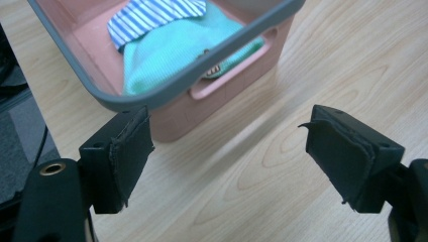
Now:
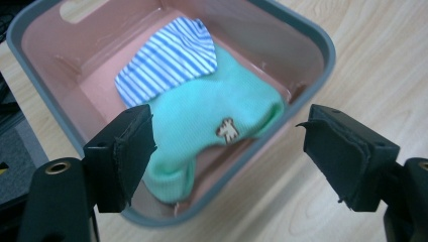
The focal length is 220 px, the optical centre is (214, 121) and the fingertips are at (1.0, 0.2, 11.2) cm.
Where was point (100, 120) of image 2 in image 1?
[90, 60]
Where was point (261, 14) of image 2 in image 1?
out of view
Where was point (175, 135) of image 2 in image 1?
[158, 62]
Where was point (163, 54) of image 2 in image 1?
[155, 0]
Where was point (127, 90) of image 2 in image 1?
[118, 31]
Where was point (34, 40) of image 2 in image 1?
out of view
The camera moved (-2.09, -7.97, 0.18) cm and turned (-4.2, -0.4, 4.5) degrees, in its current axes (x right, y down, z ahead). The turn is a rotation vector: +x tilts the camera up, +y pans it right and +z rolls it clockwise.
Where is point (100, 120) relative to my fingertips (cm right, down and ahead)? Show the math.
Same point in image 1: (90, 60)
Lens distortion: small
Corrected for the turn = (90, 60) rotated by (4.2, 0.4, -4.5) degrees = (84, 53)
Disparity in y = 53 − 120 = -67 px
Pixels from centre = 53 − 121 = -68 px
Depth = (focal length × move down − pixels from centre × move ahead) / disparity = (220 × (-7.97) − (-68) × 0.18) / (-67) = (-1753.4 − (-12.24)) / (-67) = -1741.16 / (-67) = 26.0 cm
Right of the camera = (x − centre x) × depth / focal length = (100 − 214) × 26.0 / 220 = -13.5 cm
Down from the camera = (y − centre y) × depth / focal length = (120 − 121) × 26.0 / 220 = -0.1 cm
From the fingertips = (right, down, depth) − fingertips = (-13.5, -0.1, 26.0) − (1.0, 0.2, 11.2) = (-14.5, -0.3, 14.8) cm
Between the fingers? no
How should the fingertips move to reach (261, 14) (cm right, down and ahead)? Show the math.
Same point in image 1: out of view, so can't triangulate
Estimated depth ≈ 20.3 cm
Right of the camera = (x − centre x) × depth / focal length = (261 − 214) × 20.3 / 220 = 4.3 cm
Down from the camera = (y − centre y) × depth / focal length = (14 − 121) × 20.3 / 220 = -9.9 cm
From the fingertips = (right, down, depth) − fingertips = (4.3, -9.9, 20.3) − (1.0, 0.2, 11.2) = (3.3, -10.1, 9.1) cm
Between the fingers? no
